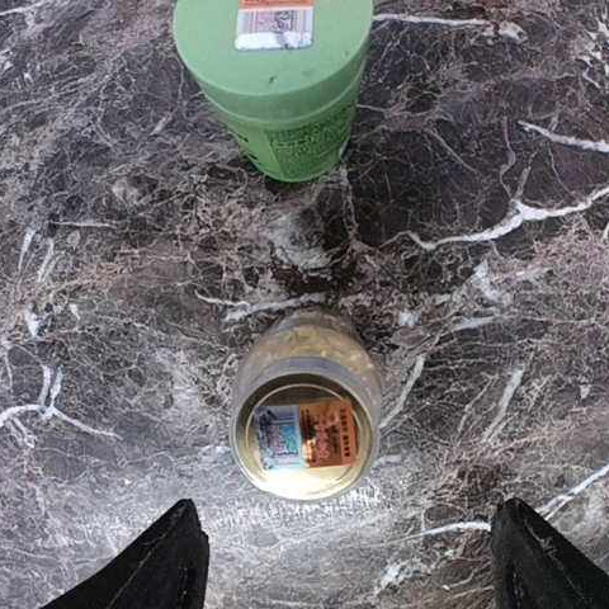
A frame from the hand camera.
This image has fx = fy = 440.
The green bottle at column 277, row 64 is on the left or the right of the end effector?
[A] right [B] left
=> [B] left
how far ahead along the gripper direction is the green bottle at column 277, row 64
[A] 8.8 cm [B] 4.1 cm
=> [B] 4.1 cm
